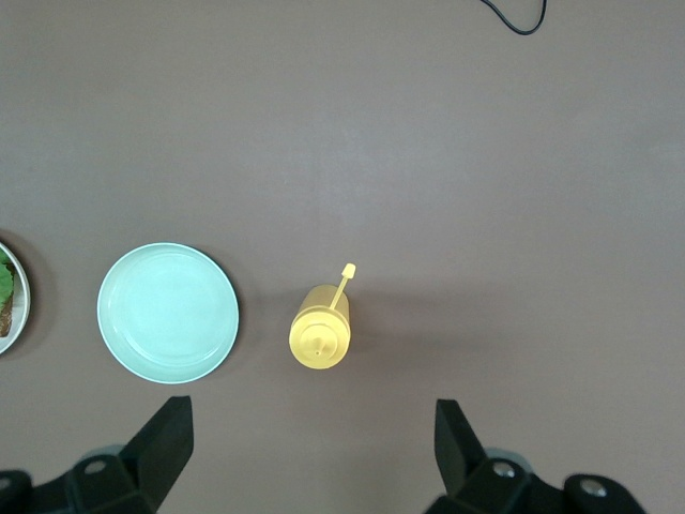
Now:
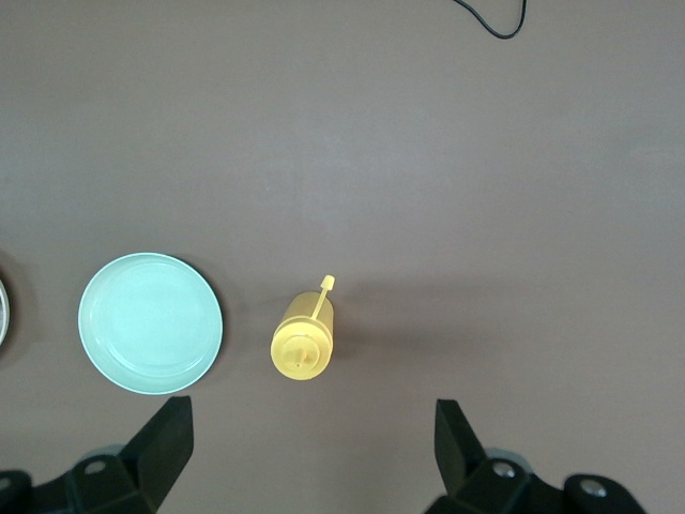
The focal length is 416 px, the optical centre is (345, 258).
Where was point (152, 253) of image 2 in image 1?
[170, 243]
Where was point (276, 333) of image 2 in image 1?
[295, 322]
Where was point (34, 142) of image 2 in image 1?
[58, 133]
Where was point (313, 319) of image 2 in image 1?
[331, 309]
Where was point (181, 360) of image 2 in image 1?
[197, 350]
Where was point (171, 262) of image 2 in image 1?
[189, 253]
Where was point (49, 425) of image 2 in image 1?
[66, 412]
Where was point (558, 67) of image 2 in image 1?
[578, 64]
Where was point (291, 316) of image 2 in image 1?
[309, 306]
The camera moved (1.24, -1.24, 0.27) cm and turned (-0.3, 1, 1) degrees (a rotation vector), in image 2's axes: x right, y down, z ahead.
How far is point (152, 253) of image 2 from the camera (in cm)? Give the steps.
In image 1: (170, 243)
Lens distortion: small
Without the rotation = (170, 243) rotated by (0.3, -1, -1) degrees = (161, 244)
Shift in x = 161 - 152 = 9 px, too small to triangulate
Estimated depth ≈ 55.2 cm
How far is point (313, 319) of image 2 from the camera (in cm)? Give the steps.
In image 1: (331, 309)
Lens distortion: small
Without the rotation = (331, 309) rotated by (0.3, -1, -1) degrees = (325, 307)
Shift in x = 325 - 313 = 12 px
Pixels from centre = 325 - 345 = -20 px
Depth = (focal length × move right - pixels from centre × move ahead) / shift = (416 × 1.24 - (-20) × 0.27) / 12 = (515.84 - (-5.4)) / 12 = 521.24 / 12 = 43.4 cm
